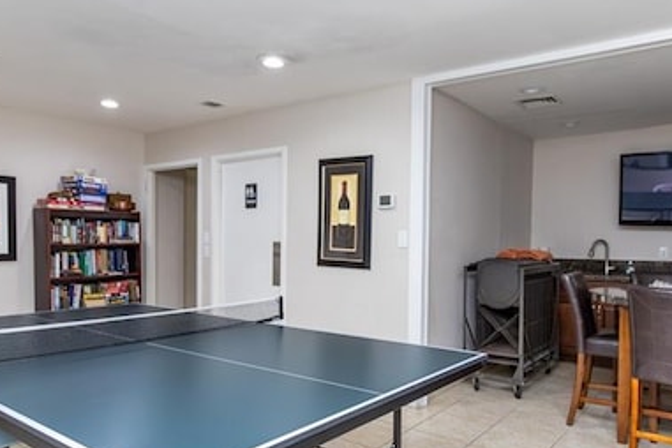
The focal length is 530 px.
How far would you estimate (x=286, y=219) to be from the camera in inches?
182

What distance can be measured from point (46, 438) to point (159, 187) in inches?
197

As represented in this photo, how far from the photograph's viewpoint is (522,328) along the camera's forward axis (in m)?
4.04

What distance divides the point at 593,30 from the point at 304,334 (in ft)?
7.50

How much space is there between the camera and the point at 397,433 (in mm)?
2089

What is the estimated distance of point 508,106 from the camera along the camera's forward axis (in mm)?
4452

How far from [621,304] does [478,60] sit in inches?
69.3

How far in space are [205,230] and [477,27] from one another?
3332 mm

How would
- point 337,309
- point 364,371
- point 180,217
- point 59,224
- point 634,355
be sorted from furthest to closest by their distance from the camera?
point 180,217
point 59,224
point 337,309
point 634,355
point 364,371

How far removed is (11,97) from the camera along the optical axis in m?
4.59

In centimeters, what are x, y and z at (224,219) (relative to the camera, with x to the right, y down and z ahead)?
(-107, -3, 524)

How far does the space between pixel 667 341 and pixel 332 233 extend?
8.06 ft

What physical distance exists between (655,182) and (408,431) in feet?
11.5

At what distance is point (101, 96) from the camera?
4.49 metres

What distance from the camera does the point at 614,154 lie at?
533 centimetres

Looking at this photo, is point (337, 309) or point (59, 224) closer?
point (337, 309)

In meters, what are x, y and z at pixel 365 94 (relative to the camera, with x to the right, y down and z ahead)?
(0.24, -0.99, 4.17)

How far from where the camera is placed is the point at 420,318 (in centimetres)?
377

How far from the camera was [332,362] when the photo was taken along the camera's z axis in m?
1.99

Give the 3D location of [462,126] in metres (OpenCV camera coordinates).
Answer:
(1.04, -0.79, 4.38)

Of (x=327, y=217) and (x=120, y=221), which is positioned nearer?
(x=327, y=217)

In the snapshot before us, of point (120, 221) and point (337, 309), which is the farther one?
point (120, 221)

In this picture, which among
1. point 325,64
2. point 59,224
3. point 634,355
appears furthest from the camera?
point 59,224
